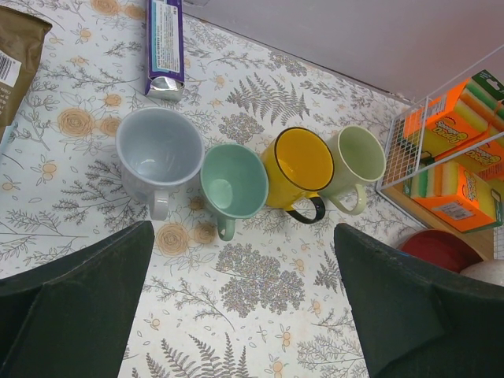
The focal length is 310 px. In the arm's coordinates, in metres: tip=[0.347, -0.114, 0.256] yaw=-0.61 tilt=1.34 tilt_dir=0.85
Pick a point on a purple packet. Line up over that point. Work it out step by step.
Purple packet: at (165, 43)
Spot straight below the gripper: (152, 287)
Error right in the image ~ -0.035 m, after correcting for the viewing angle (in raw pixels, the point is right of the landing spot)
Error up in the image ~ 0.306 m
Image right, in the arm's axes = (cos(yaw), sin(yaw)) = (cos(-0.61), sin(-0.61)) = (0.820, -0.573)
Image up, in the arm's axes = (-sin(yaw), cos(yaw)) = (0.573, 0.820)
Move = error right * image right + error up * image up = -0.035 * (0.820, -0.573) + 0.306 * (0.573, 0.820) = (0.147, 0.271) m
Target = tip + move = (0.347, -0.114) + (0.147, 0.271) = (0.494, 0.157) m
Distance to move = sqrt(0.147**2 + 0.271**2) = 0.308 m
Lined up before the move (within 0.02 m)? 0.308 >= 0.02, so no
